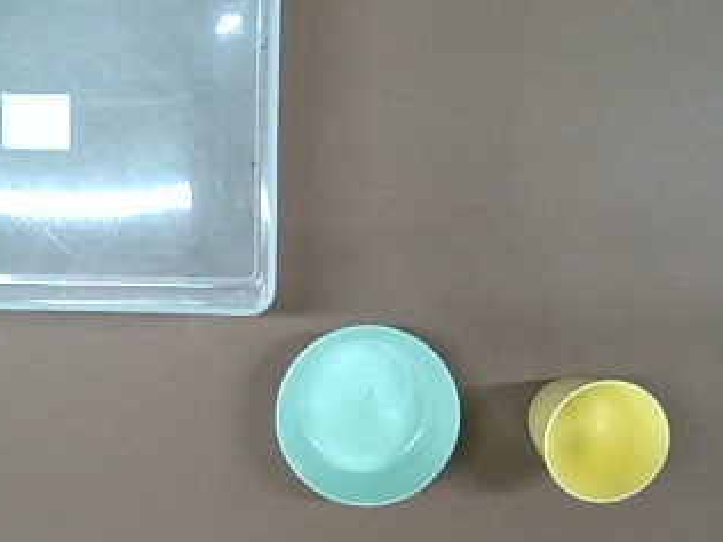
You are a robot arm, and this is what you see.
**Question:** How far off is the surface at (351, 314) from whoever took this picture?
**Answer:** 61.4 cm.

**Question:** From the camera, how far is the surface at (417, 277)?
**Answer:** 61.6 cm.

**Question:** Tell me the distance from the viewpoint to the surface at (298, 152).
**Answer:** 60.8 cm.

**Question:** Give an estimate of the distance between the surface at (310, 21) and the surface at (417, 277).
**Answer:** 18.3 cm.

